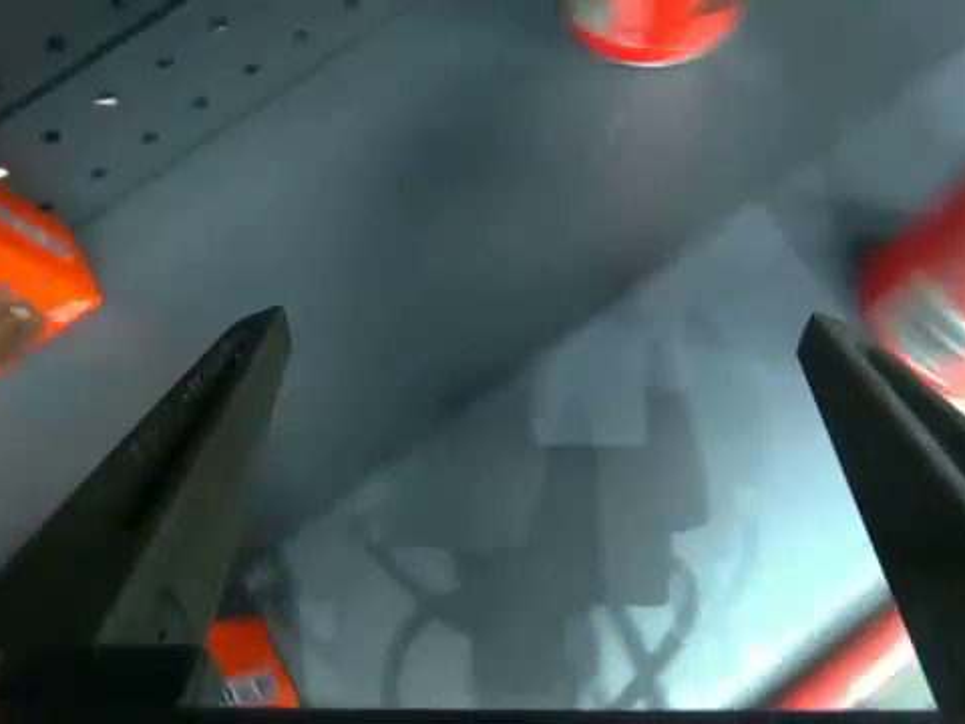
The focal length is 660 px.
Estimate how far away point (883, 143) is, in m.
0.246
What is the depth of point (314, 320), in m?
0.251
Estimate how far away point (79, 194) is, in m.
0.269
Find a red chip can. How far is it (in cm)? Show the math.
Pixel: (650, 33)
Endpoints: (577, 33), (728, 33)
Span in the image = 728 − 577 = 151 px
True span ≈ 6.0 cm
Depth = focal length × true span / span in the image = 660 × 6.0 / 151 = 26.2 cm
